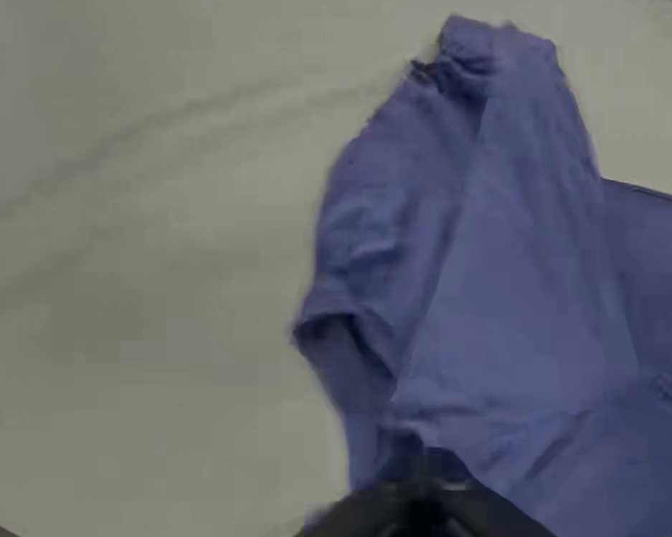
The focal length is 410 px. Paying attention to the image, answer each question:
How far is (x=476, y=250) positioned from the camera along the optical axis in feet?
0.860

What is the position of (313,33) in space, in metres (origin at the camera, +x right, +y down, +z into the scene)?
(-0.033, -0.239, 0.377)

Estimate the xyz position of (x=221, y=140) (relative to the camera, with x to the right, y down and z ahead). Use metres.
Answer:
(-0.090, -0.097, 0.299)

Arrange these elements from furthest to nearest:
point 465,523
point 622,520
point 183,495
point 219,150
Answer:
point 219,150 > point 183,495 > point 622,520 > point 465,523

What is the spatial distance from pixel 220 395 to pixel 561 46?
0.571m

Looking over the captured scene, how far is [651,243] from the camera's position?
28.8cm

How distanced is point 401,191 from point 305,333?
0.122 metres

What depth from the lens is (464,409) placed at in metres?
0.164

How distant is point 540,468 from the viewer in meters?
0.154

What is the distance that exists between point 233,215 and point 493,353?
184 millimetres

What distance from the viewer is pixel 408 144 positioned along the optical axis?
12.29 inches

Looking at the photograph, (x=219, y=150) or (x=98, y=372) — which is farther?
(x=219, y=150)

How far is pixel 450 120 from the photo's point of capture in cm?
32.9

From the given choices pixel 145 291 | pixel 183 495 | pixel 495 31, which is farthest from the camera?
pixel 495 31

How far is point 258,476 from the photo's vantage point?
0.644 feet

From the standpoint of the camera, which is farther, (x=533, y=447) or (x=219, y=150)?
(x=219, y=150)

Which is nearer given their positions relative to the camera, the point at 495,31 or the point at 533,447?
the point at 533,447

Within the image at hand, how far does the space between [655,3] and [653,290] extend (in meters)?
1.082

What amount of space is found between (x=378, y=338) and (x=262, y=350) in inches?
2.61

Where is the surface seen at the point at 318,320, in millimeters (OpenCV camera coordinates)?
(-11, 30, 236)

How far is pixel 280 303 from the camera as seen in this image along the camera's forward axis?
9.56 inches

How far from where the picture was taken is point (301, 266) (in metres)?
0.255

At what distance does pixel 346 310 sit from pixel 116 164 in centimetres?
20.8
